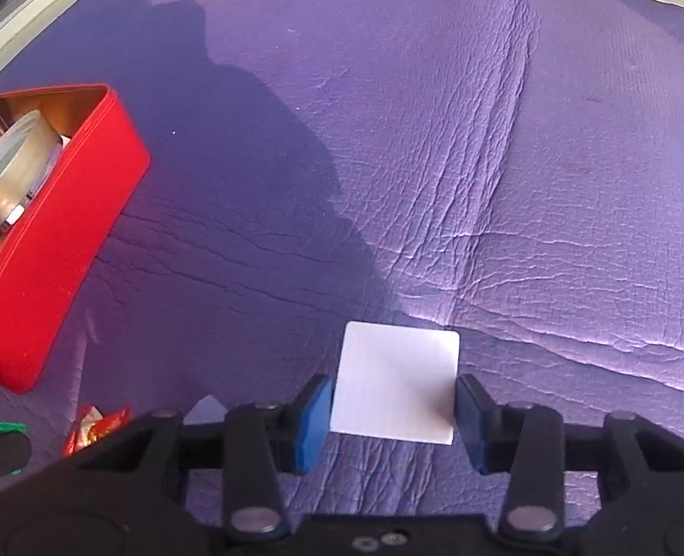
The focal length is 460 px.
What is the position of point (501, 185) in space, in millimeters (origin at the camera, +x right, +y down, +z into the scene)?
(88, -52, 248)

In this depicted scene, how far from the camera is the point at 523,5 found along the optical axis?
0.351m

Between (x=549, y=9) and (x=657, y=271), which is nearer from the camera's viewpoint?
(x=657, y=271)

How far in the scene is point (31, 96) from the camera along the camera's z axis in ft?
0.900

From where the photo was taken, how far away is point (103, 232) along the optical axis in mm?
262

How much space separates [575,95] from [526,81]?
0.037m

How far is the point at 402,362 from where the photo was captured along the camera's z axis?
0.146m

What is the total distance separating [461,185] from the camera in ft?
0.823

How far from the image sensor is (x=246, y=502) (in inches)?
2.46

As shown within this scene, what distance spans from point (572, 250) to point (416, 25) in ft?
0.770

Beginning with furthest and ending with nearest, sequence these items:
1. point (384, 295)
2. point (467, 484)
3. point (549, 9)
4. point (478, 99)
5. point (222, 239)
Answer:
point (549, 9) > point (478, 99) > point (222, 239) > point (384, 295) > point (467, 484)

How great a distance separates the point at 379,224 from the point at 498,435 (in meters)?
0.163

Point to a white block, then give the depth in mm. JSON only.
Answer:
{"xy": [397, 388], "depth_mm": 142}

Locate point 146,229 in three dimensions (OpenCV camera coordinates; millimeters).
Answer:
(-117, -29, 263)

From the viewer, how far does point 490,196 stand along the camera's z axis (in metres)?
0.246

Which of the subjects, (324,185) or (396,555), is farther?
(324,185)

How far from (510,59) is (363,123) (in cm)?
13.1

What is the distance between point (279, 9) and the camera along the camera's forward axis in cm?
38.4
